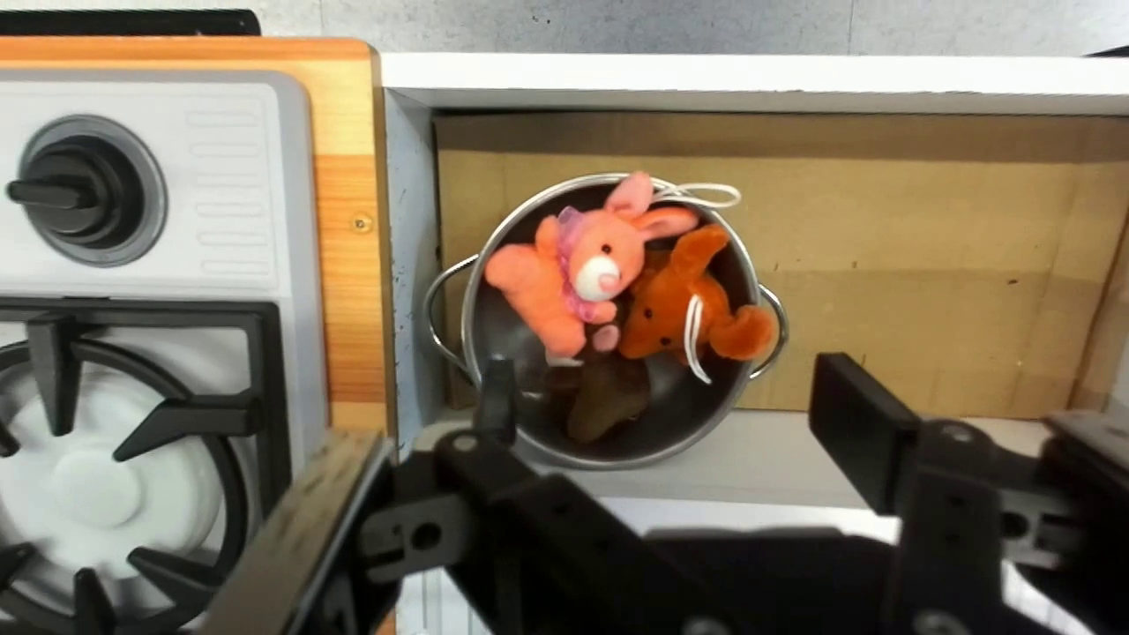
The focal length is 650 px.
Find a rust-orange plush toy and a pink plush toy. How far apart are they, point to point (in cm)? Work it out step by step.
Rust-orange plush toy: at (674, 300), depth ~ 26.0 cm
Pink plush toy: at (534, 291), depth ~ 25.7 cm
Gap across the image ~ 5.6 cm
Depth gap = 26.0 - 25.7 = 0.3 cm
Total distance = sqrt(gap across the image**2 + depth gap**2) = sqrt(5.6**2 + 0.3**2) = 5.6 cm
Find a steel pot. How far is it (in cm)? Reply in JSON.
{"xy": [678, 407], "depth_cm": 28.1}
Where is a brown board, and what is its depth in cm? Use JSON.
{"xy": [927, 317], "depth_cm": 30.9}
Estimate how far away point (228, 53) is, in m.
0.21
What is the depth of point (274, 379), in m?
0.22
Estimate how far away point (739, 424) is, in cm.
31.3
